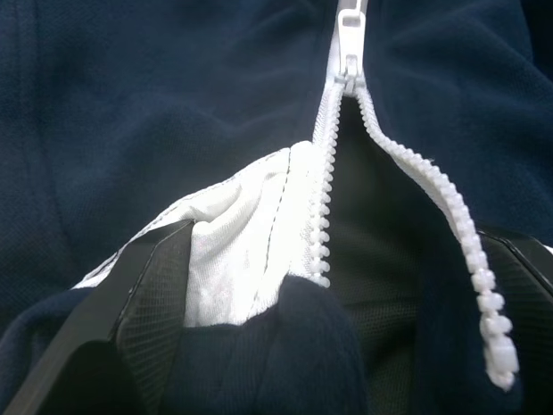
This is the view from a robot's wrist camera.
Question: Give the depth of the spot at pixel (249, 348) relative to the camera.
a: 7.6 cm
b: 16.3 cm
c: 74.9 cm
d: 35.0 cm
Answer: a: 7.6 cm

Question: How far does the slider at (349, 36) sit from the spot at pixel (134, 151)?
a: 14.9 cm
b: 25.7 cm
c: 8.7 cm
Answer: c: 8.7 cm

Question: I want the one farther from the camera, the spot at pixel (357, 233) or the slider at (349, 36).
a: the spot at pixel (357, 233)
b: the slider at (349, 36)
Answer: b: the slider at (349, 36)

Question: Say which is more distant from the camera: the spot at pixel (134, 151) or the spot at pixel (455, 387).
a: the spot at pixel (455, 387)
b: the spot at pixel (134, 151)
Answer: b: the spot at pixel (134, 151)

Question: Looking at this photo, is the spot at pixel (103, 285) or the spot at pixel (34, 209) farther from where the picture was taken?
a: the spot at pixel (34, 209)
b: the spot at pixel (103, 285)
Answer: a: the spot at pixel (34, 209)

